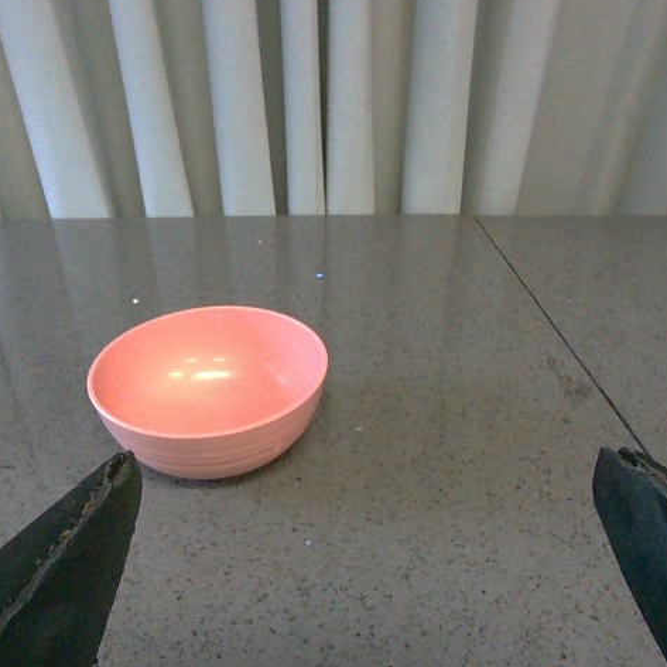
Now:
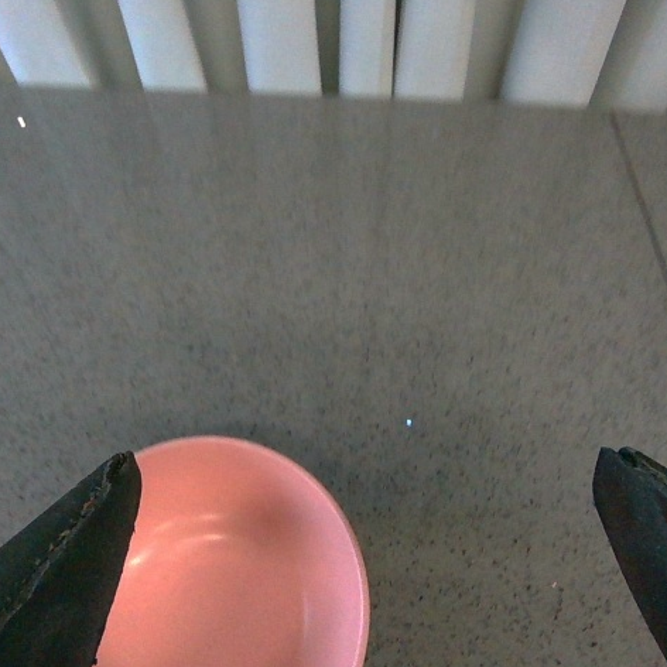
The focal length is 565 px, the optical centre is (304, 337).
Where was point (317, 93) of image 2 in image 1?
[273, 216]
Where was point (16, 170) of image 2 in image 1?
[52, 257]
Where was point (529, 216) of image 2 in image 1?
[425, 259]
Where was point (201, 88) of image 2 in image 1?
[190, 216]
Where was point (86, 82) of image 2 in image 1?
[105, 216]
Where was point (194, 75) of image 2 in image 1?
[185, 208]
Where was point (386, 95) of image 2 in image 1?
[322, 214]
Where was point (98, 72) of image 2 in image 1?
[114, 210]
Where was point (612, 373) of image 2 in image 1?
[490, 318]
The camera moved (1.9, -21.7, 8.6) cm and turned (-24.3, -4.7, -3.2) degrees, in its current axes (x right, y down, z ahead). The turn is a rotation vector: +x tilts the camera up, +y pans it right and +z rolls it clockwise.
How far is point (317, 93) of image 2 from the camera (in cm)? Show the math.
In image 1: (273, 216)
Lens distortion: small
With the camera's turn undone = (273, 216) rotated by (24.3, 4.7, 3.2) degrees = (334, -80)
Parallax in y = -80 - 93 = -173 px
Pixels from centre = -80 - 337 = -417 px
Depth = (focal length × move down - pixels from centre × move ahead) / parallax = (565 × (-21.7) - (-417) × 8.6) / (-173) = (-12260.5 - (-3586.2)) / (-173) = -8674.3 / (-173) = 50.1 cm
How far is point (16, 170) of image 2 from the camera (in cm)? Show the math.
In image 1: (52, 257)
Lens distortion: small
With the camera's turn undone = (52, 257) rotated by (24.3, 4.7, 3.2) degrees = (81, -28)
Parallax in y = -28 - 170 = -198 px
Pixels from centre = -28 - 337 = -365 px
Depth = (focal length × move down - pixels from centre × move ahead) / parallax = (565 × (-21.7) - (-365) × 8.6) / (-198) = (-12260.5 - (-3139)) / (-198) = -9121.5 / (-198) = 46.1 cm
